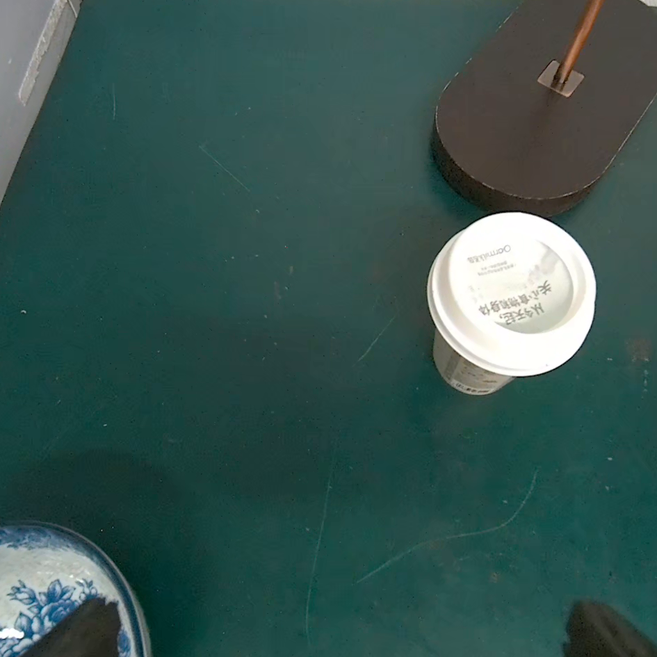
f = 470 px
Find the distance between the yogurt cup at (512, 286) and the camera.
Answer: 8 inches
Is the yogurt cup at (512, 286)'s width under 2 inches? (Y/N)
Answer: N
